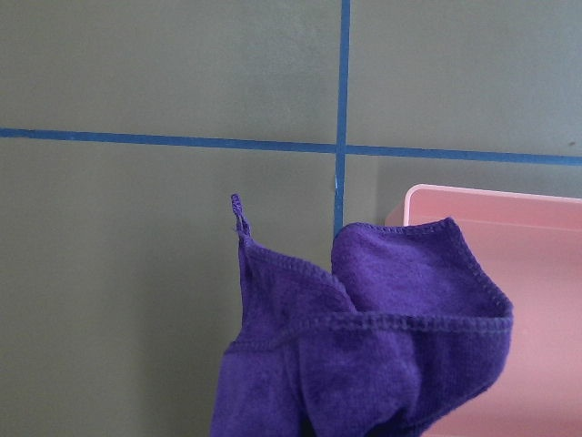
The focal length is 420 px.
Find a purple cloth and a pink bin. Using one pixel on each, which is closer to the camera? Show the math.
Purple cloth: pixel (364, 346), depth ≈ 15.9 cm
Pink bin: pixel (546, 309), depth ≈ 44.3 cm
Comparison: 15.9 < 44.3
Closer to the camera: purple cloth
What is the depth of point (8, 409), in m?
0.416
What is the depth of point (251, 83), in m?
0.466
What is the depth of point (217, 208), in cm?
44.8
